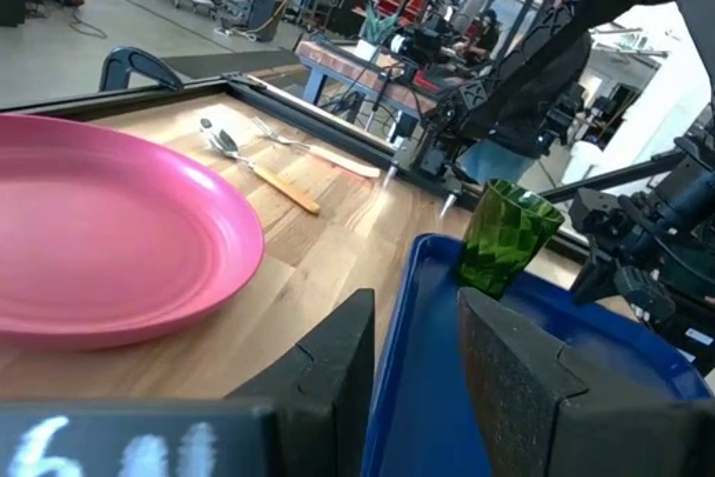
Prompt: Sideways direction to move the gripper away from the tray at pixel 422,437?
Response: left

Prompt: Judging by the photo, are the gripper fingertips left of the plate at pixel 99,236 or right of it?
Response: right

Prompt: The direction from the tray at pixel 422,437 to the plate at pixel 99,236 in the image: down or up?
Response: up

